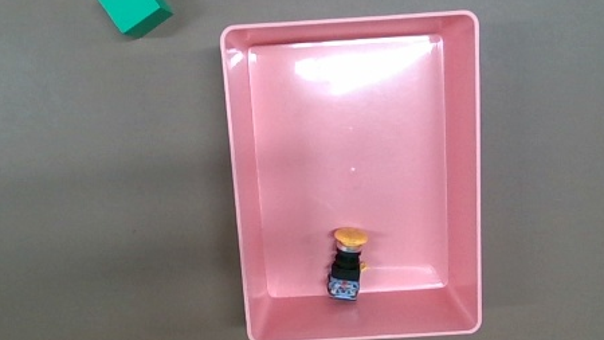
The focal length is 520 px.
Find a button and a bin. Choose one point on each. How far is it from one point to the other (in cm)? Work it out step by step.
Button: at (346, 262), depth ≈ 59.8 cm
Bin: at (466, 164), depth ≈ 53.6 cm
Offset in the image plane ≈ 16.3 cm
Depth offset = 59.8 - 53.6 = 6.2 cm
Distance = sqrt(offset in the image plane^2 + depth offset^2) = sqrt(16.3^2 + 6.2^2) = 17.4 cm
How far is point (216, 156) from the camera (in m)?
0.601
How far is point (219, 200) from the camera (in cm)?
61.1
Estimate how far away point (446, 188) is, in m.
0.601
